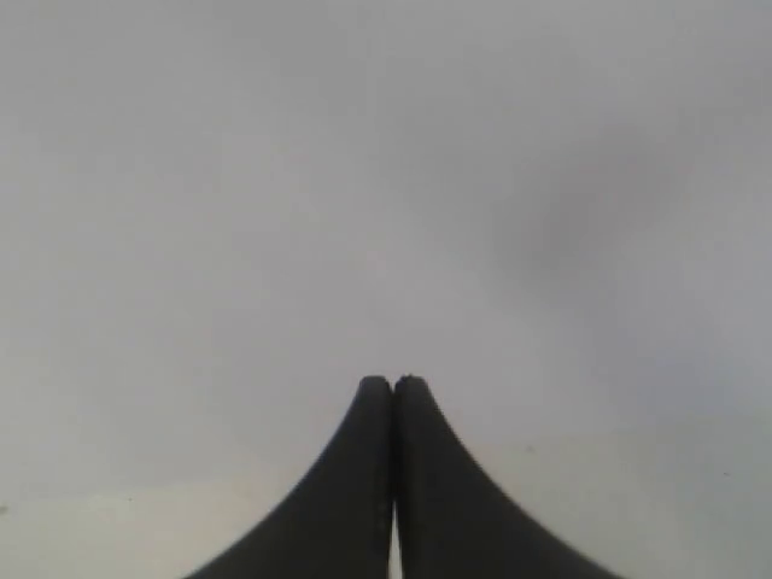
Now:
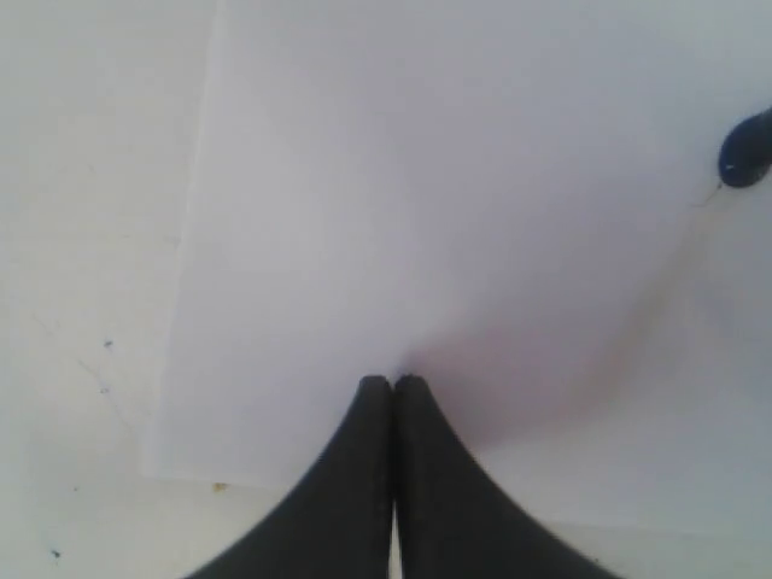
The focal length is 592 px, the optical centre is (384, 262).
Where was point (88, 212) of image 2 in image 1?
out of view
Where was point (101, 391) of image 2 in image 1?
out of view
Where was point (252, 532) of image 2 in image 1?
on the gripper
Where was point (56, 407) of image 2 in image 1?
out of view
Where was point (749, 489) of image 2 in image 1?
[470, 405]
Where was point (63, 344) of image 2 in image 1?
out of view
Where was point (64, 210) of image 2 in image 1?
out of view
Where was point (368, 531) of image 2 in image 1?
on the gripper
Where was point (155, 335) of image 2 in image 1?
out of view
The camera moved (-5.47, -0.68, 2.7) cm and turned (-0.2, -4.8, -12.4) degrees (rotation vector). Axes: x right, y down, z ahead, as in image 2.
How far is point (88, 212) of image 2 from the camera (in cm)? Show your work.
In image 1: out of view, so can't triangulate
Estimated depth: about 12.3 cm
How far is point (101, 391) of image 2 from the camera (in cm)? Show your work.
In image 1: out of view, so can't triangulate
Estimated depth: about 12.2 cm
